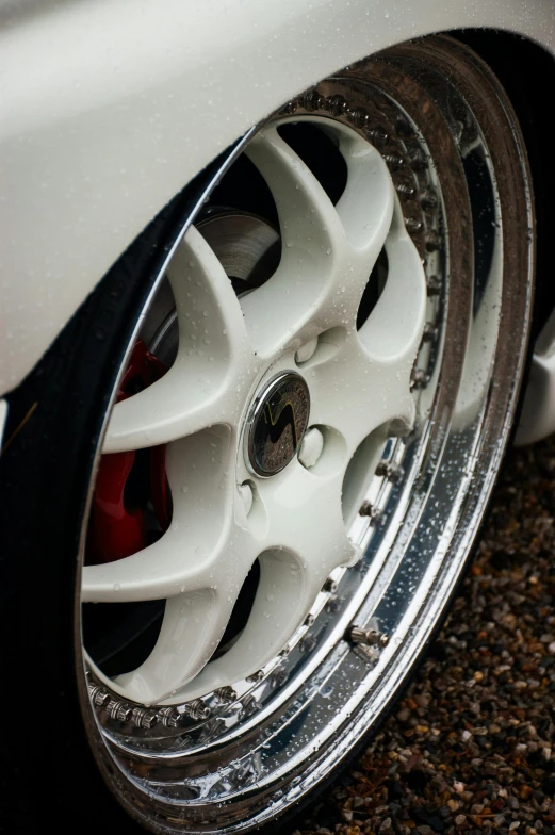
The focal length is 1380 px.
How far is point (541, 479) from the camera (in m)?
1.283
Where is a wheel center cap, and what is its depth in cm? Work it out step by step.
Pixel: (277, 424)
Edge pixels: (259, 475), (293, 372)
Span in pixels = sqrt((293 - 259)^2 + (475 - 372)^2) = 108 px
True span ≈ 6.8 cm
Distance = focal length * true span / span in pixels = 1380 * 6.8 / 108 = 86.9 cm
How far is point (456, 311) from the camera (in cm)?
105.3
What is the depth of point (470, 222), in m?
1.016
